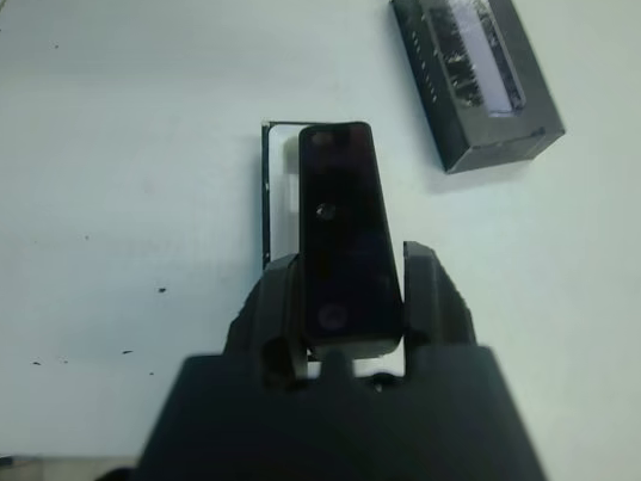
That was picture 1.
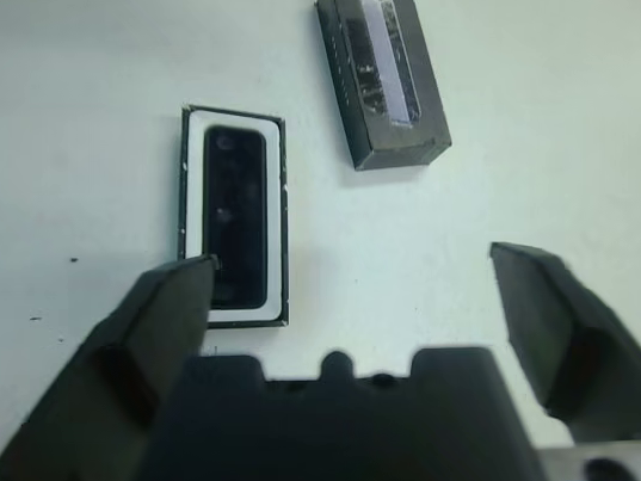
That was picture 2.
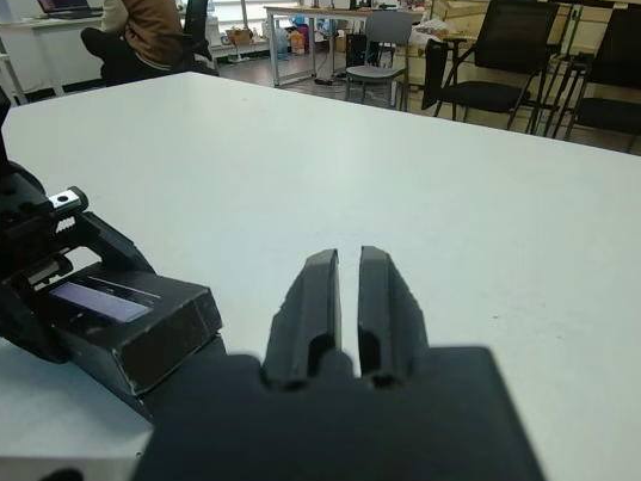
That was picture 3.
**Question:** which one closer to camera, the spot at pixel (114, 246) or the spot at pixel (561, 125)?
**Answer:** spot at pixel (114, 246)

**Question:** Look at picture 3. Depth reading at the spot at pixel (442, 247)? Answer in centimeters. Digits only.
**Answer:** 29.1

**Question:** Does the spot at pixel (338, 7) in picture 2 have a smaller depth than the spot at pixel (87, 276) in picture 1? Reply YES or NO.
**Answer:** NO

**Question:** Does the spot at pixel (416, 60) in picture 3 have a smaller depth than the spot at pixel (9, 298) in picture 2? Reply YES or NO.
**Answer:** NO

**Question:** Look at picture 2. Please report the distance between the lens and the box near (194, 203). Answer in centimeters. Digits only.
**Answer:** 16.9

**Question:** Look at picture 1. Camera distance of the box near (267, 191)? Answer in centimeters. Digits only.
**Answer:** 15.6

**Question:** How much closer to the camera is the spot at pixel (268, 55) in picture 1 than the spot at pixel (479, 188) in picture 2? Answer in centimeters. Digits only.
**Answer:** 3.7

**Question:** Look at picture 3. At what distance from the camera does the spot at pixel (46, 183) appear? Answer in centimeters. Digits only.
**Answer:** 40.9

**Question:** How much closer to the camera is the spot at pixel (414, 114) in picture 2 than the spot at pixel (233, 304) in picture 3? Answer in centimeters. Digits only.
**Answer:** 3.7

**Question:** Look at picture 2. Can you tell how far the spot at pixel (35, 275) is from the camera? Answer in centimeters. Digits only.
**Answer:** 16.6

